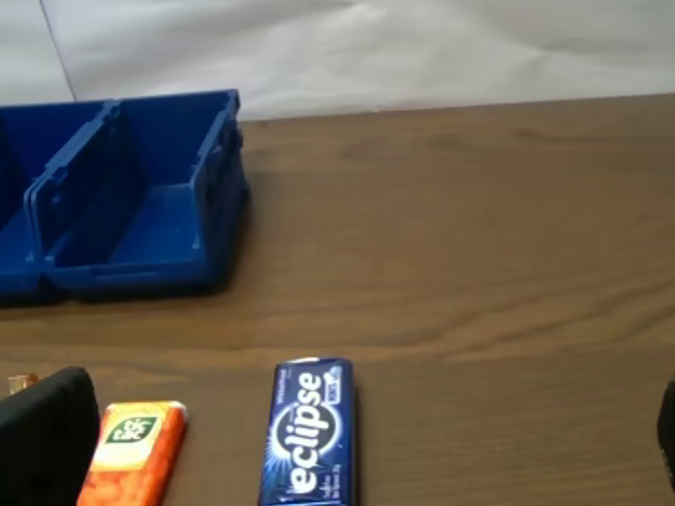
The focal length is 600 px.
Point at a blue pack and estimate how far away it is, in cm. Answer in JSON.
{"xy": [307, 472], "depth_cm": 24.7}
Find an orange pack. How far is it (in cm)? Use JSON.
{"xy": [142, 427], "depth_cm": 27.8}
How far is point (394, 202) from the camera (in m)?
0.473
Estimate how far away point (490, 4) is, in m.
0.569
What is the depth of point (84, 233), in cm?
39.0
